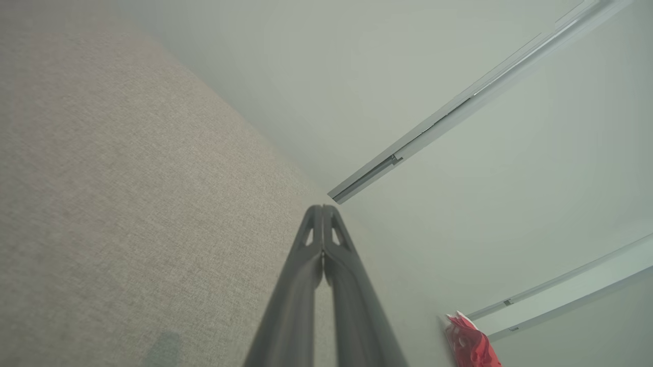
depth reading for the spot at pixel column 72, row 157	6 inches.
the spot at pixel column 572, row 93 vs the garment at column 466, row 341 closest	The garment at column 466, row 341.
viewer distance to the spot at pixel column 377, row 270	17 inches.
the spot at pixel column 143, row 134 distance from viewpoint	9 inches.
depth at the spot at pixel column 61, row 322	5 inches.
the spot at pixel column 586, row 38 depth (from camera)	22 inches.
